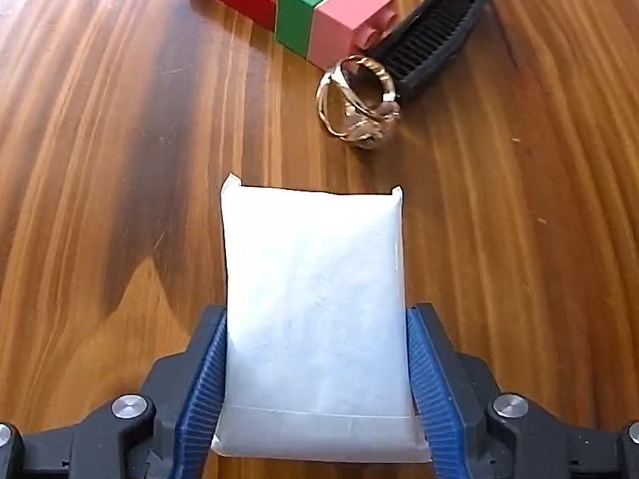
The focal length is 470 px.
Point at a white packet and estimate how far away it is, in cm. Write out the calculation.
Pixel: (315, 367)
Edge pixels: (226, 316), (405, 322)
Apparent size = sqrt((405 - 226)^2 + (322 - 316)^2) = 179 px
True size ≈ 4.5 cm
Distance = focal length * true size / apparent size = 470 * 4.5 / 179 = 11.8 cm
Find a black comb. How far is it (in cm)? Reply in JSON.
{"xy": [430, 36], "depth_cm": 20.0}
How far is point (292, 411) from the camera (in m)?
0.10
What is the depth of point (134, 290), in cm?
14.7
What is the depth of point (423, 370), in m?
0.10
